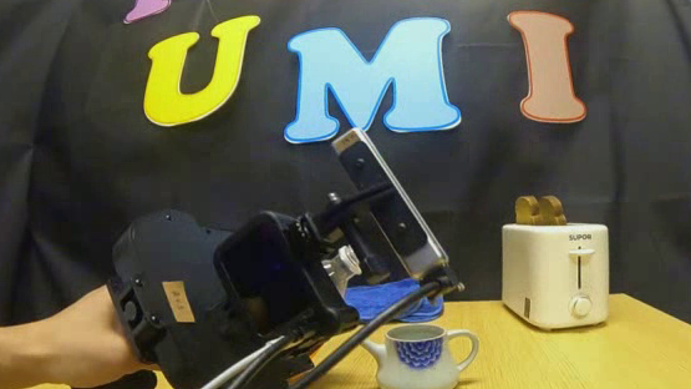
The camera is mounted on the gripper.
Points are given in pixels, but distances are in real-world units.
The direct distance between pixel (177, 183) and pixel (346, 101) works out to 39.9cm.
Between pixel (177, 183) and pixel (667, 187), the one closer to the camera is pixel (667, 187).
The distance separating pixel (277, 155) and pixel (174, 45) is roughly 47.0cm.
